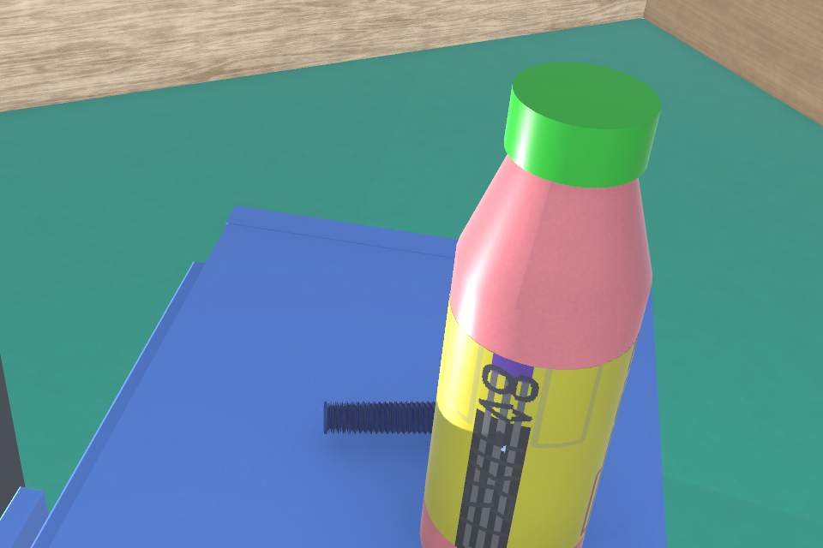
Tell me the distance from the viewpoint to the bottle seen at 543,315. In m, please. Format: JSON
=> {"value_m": 0.22}
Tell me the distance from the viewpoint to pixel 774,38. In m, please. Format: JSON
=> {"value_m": 3.59}
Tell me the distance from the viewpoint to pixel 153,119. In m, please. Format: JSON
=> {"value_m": 3.16}
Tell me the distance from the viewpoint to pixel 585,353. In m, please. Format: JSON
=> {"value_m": 0.22}
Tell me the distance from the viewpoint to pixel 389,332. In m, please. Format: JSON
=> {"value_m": 0.36}
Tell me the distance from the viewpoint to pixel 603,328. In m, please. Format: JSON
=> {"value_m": 0.22}
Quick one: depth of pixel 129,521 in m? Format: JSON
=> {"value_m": 0.28}
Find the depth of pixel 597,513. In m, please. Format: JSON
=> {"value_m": 0.30}
